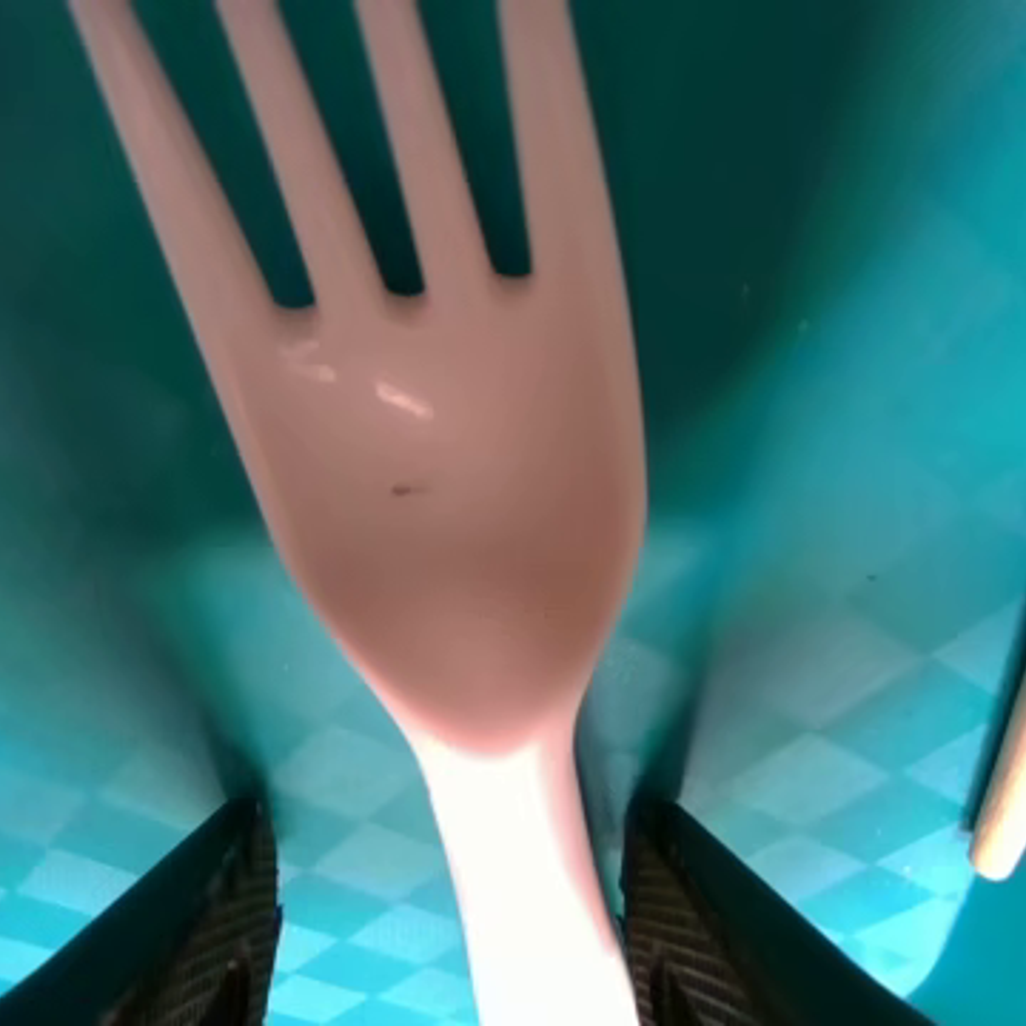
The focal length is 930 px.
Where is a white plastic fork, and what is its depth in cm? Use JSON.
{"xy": [434, 411], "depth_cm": 5.9}
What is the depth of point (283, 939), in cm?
11.5
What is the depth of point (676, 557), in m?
0.072
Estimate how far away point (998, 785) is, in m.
0.089
